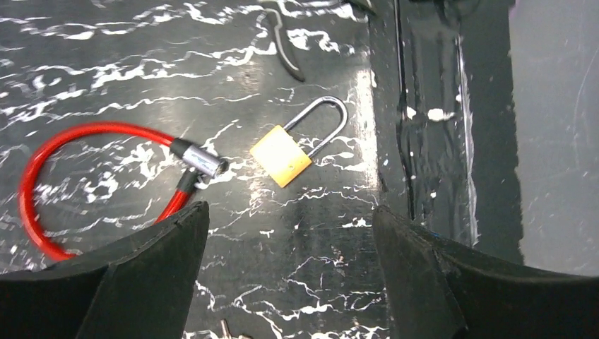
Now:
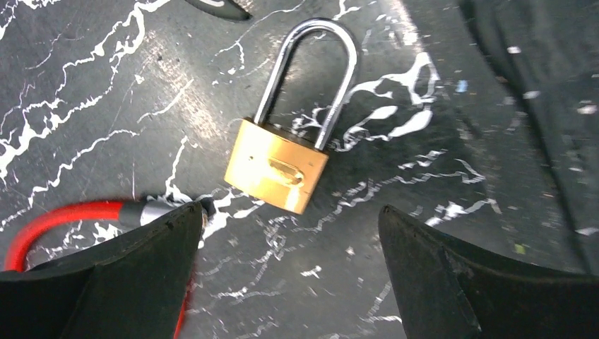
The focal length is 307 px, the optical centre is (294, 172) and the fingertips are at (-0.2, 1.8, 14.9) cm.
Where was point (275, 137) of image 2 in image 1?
[290, 139]
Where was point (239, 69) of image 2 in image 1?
[286, 101]
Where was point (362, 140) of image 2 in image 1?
[330, 164]
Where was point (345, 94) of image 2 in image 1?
[332, 138]
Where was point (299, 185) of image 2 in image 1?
[290, 169]
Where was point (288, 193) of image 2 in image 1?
[283, 171]
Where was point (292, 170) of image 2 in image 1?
[291, 161]
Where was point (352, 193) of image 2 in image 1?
[313, 191]
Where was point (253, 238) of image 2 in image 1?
[241, 195]
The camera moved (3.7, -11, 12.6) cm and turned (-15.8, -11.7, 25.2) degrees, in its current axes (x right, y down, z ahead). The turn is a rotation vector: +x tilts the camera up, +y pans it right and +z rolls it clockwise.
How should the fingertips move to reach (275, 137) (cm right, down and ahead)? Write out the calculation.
Match in image 1: (290, 139)
Lens distortion: small
Corrected for the turn = (290, 139) rotated by (15.8, 11.7, -25.2) degrees = (319, 41)
Parallax in y = 41 - 137 = -96 px
Pixels from centre = 41 - 172 = -131 px
Depth = (focal length * move down - pixels from centre * move ahead) / parallax = (307 * (-11) - (-131) * 12.6) / (-96) = (-3377 - (-1650.6)) / (-96) = -1726.4 / (-96) = 18.0 cm
Right of the camera = (x - centre x) * depth / focal length = (275 - 294) * 18.0 / 307 = -1.1 cm
Down from the camera = (y - centre y) * depth / focal length = (137 - 172) * 18.0 / 307 = -2.1 cm
From the fingertips = (right, down, depth) - fingertips = (-1.1, -2.1, 18.0) - (-0.2, 1.8, 14.9) = (-0.9, -3.9, 3.1) cm
Between the fingers? no
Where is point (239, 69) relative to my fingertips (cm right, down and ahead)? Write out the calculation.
Match in image 1: (286, 101)
Lens distortion: small
Corrected for the turn = (286, 101) rotated by (15.8, 11.7, -25.2) degrees = (297, 3)
Parallax in y = 3 - 69 = -66 px
Pixels from centre = 3 - 172 = -169 px
Depth = (focal length * move down - pixels from centre * move ahead) / parallax = (307 * (-11) - (-169) * 12.6) / (-66) = (-3377 - (-2129.4)) / (-66) = -1247.6 / (-66) = 18.9 cm
Right of the camera = (x - centre x) * depth / focal length = (239 - 294) * 18.9 / 307 = -3.4 cm
Down from the camera = (y - centre y) * depth / focal length = (69 - 172) * 18.9 / 307 = -6.3 cm
From the fingertips = (right, down, depth) - fingertips = (-3.4, -6.3, 18.9) - (-0.2, 1.8, 14.9) = (-3.2, -8.1, 4.0) cm
Between the fingers? no
